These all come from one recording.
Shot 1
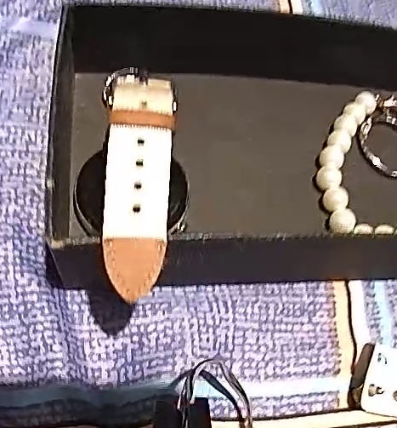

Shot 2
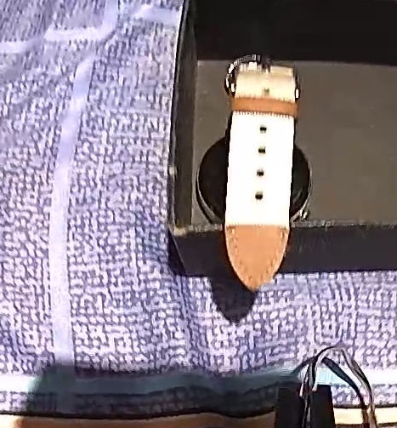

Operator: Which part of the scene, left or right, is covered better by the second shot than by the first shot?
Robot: left
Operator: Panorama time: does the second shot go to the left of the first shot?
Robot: yes
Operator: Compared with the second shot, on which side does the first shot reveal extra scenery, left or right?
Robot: right
